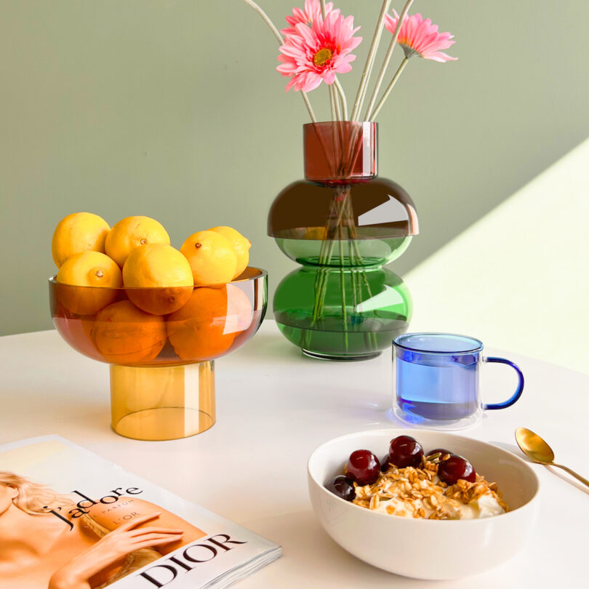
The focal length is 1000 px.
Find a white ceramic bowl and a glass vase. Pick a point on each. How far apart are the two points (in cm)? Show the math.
White ceramic bowl: at (423, 534), depth ≈ 69.0 cm
Glass vase: at (342, 247), depth ≈ 121.5 cm
Gap in the image plane ≈ 22.5 cm
Depth gap = 121.5 − 69.0 = 52.5 cm
Straight-line distance = √(gap in the image plane² + depth gap²) = √(22.5² + 52.5²) = 57.1 cm
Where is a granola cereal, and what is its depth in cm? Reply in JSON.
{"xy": [428, 494], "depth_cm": 74.3}
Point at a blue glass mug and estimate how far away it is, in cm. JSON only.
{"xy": [442, 379], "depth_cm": 98.6}
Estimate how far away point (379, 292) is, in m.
1.23
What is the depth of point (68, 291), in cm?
91.6
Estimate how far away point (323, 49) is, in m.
1.10
